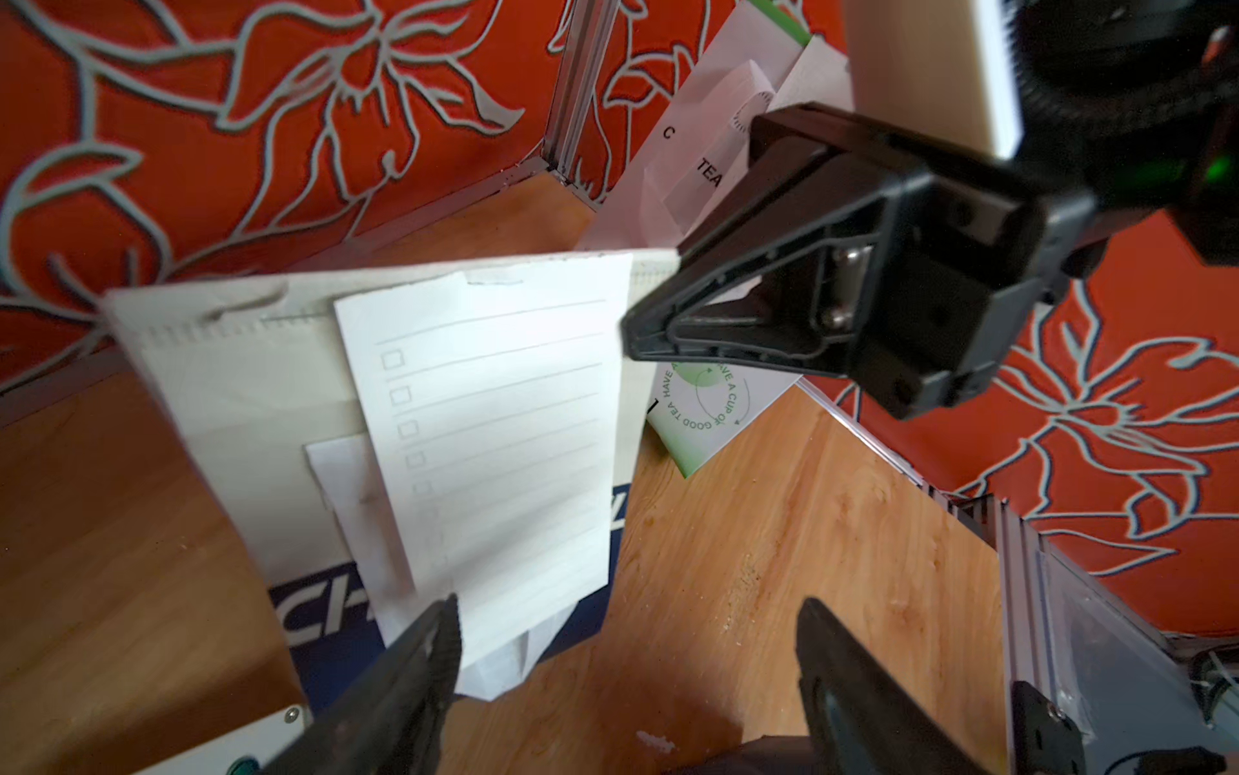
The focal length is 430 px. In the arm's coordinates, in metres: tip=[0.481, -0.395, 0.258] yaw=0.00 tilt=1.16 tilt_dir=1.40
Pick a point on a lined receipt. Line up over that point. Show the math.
Lined receipt: at (484, 353)
Going straight down, the gripper lands at: (523, 676)
Error right in the picture ~ -0.042 m
Error up in the picture ~ 0.059 m
Picture right, in the arm's axes = (cos(yaw), sin(yaw)) = (cos(0.00), sin(0.00)) = (1.000, 0.000)
Picture up, in the arm's axes = (-sin(yaw), cos(yaw)) = (0.000, 1.000)
Move = error right * picture right + error up * picture up = -0.042 * (1.000, 0.000) + 0.059 * (0.000, 1.000) = (-0.042, 0.059) m
New position = tip + move = (0.481, -0.395) + (-0.042, 0.059) = (0.439, -0.336) m
Distance to move = sqrt((-0.042)**2 + 0.059**2) = 0.072 m
Lined up already (within 0.02 m)? 0.072 >= 0.02, so no
